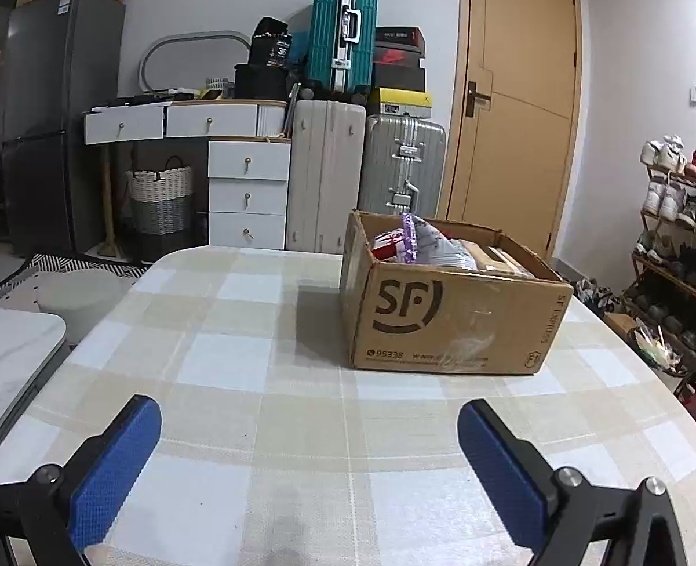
The door at (509,112) is farther from the camera than the checked tablecloth at (261,373) by 190 cm.
The checked tablecloth at (261,373) and the door at (509,112) are 265 cm apart.
The brown SF cardboard box at (445,315) lies at roughly 30 cm from the camera.
The distance from the camera to pixel (555,48) is 201 cm.
Relative to the camera, pixel (500,41) sits at a depth of 197 cm.
Seen from the camera, pixel (171,290) lies at a depth of 42 cm.
